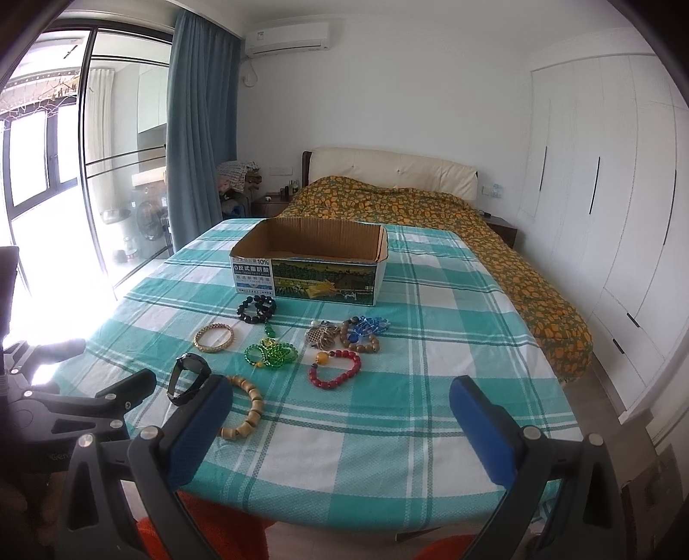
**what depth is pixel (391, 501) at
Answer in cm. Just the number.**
19.6

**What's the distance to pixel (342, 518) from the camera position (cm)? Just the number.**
18.2

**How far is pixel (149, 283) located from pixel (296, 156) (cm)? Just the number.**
236.8

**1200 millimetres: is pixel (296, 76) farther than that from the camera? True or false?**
true

